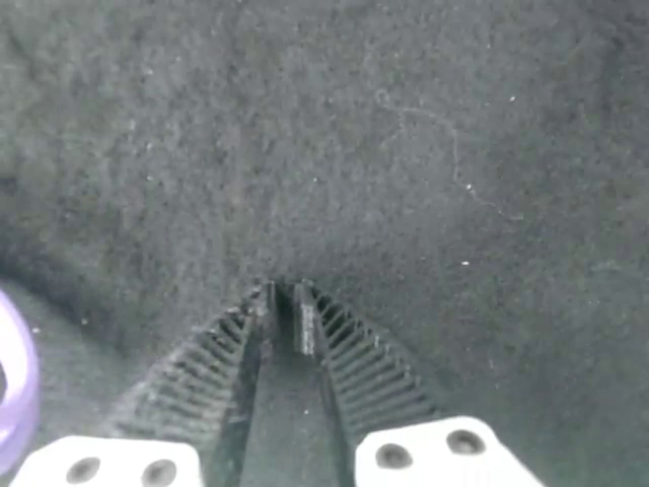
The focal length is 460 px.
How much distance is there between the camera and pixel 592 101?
0.415 ft

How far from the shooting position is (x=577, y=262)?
5.27 inches

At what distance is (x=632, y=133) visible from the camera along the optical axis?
131 millimetres
